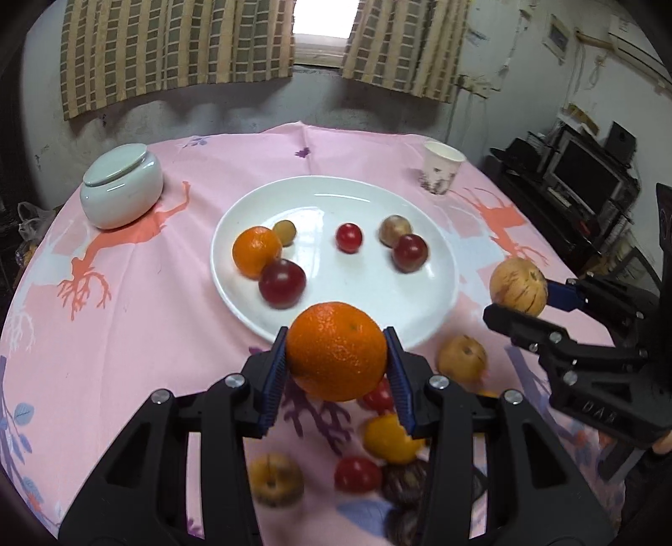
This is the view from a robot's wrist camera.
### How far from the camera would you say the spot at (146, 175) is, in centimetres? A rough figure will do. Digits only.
26

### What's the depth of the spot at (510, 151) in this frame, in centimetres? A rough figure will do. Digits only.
97

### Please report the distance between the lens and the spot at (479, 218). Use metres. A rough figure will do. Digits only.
0.38

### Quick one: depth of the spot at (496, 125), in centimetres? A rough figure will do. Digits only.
102

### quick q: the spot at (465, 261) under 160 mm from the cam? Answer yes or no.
no

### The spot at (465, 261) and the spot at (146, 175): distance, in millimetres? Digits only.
440

